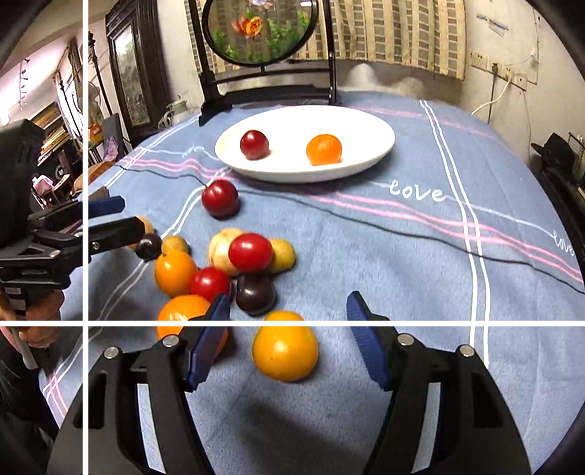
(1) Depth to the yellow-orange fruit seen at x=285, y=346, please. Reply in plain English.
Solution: Maybe 0.106 metres.
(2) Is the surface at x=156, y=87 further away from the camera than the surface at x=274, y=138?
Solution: Yes
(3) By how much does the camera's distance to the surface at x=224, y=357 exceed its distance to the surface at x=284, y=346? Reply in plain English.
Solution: It's 0.026 metres farther away.
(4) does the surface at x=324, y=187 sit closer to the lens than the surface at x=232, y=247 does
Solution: No
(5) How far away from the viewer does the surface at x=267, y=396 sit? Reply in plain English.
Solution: Maybe 0.112 metres.
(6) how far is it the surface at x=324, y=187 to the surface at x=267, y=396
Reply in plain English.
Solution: They're about 0.209 metres apart.
